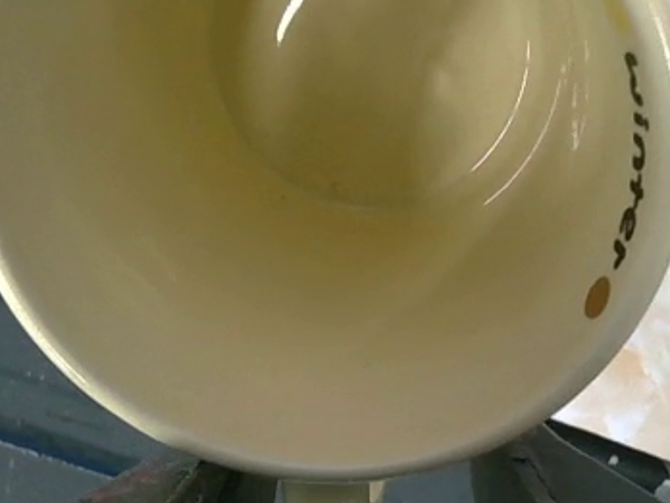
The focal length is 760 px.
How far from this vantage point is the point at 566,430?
0.207 meters

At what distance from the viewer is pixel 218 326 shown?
0.362ft

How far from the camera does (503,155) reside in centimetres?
12.6

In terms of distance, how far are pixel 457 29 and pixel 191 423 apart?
0.251 feet

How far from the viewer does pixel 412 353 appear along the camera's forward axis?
10.6cm

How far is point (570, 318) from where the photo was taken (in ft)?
0.295

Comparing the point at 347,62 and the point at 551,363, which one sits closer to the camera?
the point at 551,363

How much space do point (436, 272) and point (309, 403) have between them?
0.032 meters

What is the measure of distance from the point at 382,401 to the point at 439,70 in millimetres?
61

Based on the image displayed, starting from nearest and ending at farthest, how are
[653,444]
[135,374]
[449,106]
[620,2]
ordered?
[620,2]
[135,374]
[449,106]
[653,444]

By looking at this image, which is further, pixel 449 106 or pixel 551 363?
pixel 449 106

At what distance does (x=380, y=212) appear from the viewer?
137 mm

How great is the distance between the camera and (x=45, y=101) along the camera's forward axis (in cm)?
9.6

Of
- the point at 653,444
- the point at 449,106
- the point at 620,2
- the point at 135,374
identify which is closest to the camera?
the point at 620,2

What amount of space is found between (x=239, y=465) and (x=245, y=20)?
0.073 meters

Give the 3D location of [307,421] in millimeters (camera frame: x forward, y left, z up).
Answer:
(98, 4, -22)

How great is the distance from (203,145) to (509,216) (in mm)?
52

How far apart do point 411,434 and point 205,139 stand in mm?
63

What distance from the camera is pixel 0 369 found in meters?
0.215

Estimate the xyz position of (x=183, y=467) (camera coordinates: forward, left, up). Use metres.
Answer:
(0.097, 0.019, -0.028)

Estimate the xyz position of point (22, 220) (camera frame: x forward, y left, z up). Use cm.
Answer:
(9.4, 3.7, 0.4)

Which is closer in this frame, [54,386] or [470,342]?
[470,342]

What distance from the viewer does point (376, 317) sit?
0.115 meters
